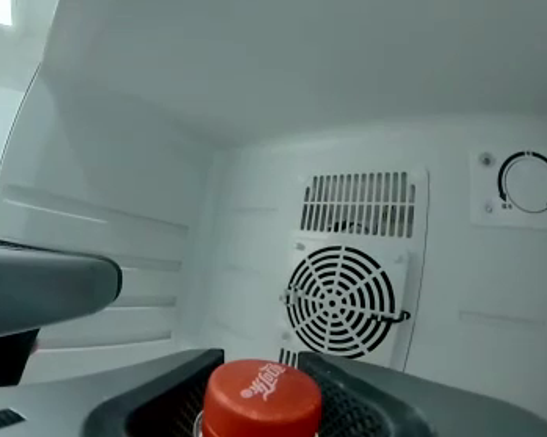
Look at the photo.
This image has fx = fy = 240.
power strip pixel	No power strip in view.
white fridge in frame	Yes.
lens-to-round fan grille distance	0.16 m.
